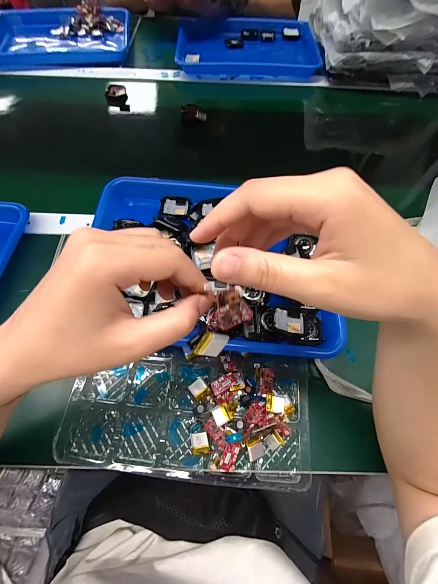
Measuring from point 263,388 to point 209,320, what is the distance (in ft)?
0.554

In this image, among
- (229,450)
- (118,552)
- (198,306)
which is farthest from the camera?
(118,552)

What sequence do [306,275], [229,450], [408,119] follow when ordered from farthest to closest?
[408,119]
[229,450]
[306,275]

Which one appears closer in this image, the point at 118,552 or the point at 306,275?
the point at 306,275

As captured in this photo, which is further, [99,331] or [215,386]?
[215,386]

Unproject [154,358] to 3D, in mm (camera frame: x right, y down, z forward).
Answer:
(-76, 78, 315)

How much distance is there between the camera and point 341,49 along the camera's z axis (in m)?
0.551

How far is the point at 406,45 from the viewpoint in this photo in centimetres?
54.3

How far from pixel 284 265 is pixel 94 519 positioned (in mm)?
453

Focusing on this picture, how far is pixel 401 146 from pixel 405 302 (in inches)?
32.28

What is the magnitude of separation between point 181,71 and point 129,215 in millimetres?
436

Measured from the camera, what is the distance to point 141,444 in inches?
11.22

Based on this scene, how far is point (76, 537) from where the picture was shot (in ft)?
1.157

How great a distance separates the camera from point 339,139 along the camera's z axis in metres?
0.719

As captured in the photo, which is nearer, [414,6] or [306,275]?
[306,275]

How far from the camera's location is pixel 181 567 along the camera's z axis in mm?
279

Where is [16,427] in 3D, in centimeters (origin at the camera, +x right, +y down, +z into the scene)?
(-22.3, 15.0, 29.3)

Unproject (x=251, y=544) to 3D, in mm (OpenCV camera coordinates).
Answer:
(34, 260, 274)

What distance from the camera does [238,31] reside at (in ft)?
2.189

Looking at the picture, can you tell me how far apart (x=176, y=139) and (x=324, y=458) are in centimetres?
105.6

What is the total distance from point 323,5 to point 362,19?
7.44 inches

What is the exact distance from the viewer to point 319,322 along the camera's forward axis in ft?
1.047

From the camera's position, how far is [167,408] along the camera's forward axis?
0.976 feet
